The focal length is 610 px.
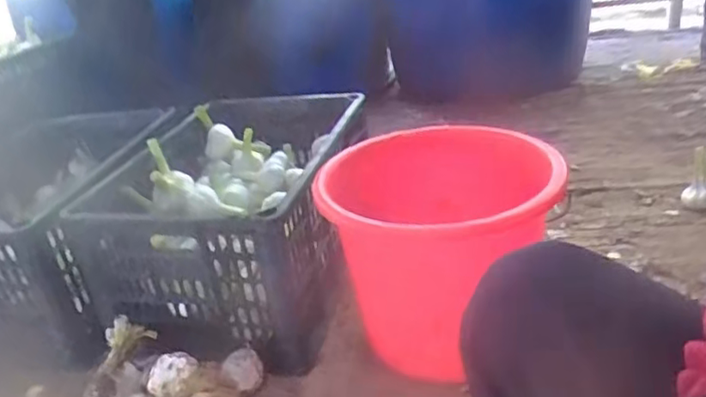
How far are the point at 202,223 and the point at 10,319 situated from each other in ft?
1.172

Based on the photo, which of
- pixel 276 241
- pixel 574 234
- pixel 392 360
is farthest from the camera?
pixel 574 234

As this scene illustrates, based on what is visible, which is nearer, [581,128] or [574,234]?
[574,234]

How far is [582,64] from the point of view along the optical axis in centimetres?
212.6

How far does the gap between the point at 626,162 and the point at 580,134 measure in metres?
0.168

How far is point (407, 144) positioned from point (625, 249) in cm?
41.4

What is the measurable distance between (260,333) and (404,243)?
10.53 inches

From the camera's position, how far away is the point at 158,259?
0.753 metres

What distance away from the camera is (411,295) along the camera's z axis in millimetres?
685

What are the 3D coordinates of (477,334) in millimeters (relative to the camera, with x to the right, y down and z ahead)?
(82, 90, 402)

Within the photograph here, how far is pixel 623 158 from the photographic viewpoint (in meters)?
1.254

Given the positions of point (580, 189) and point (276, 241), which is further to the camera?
point (580, 189)

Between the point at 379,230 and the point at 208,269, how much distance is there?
0.243 meters

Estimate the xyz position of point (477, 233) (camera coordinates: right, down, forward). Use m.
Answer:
(0.121, 0.034, 0.589)

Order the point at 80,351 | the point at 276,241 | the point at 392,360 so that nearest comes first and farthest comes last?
the point at 276,241
the point at 392,360
the point at 80,351

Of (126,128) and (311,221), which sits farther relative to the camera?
(126,128)

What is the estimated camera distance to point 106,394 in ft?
2.352

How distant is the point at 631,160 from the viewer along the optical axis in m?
1.242

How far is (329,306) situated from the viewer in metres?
0.869

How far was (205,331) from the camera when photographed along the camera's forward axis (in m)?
0.795

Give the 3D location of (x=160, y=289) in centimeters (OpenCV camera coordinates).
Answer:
(-24.7, 11.6, 77.9)

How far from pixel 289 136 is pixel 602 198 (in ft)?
1.918

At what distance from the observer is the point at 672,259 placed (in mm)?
921
